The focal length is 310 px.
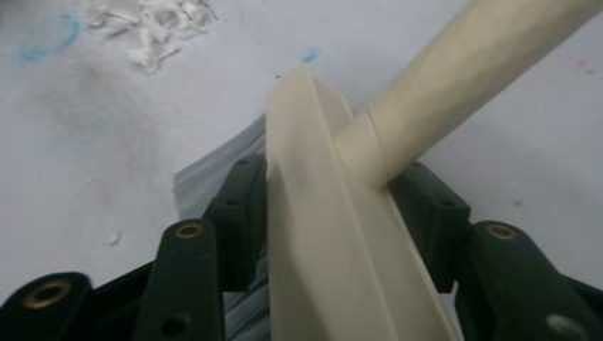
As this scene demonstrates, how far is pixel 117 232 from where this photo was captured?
16.3cm

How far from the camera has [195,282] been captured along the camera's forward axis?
57mm

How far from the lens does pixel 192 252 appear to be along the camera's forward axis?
0.208 feet

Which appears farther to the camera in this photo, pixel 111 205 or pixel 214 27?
pixel 214 27

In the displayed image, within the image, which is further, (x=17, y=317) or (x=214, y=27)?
(x=214, y=27)

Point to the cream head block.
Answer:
[334, 235]

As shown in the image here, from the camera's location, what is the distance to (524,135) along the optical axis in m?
0.145

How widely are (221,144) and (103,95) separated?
0.098 m

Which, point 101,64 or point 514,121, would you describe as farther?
point 101,64

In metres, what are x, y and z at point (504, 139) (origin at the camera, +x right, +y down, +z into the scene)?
(0.096, -0.014, 0.146)

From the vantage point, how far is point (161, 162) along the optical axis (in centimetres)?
17.4

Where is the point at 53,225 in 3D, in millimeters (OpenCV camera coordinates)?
(-139, 31, 172)

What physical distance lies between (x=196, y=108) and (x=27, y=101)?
0.132m

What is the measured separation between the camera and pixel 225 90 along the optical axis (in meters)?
0.186

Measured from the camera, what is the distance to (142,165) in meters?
0.176

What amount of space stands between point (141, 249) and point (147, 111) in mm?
85

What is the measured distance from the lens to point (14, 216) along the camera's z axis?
179mm

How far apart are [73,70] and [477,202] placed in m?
0.267
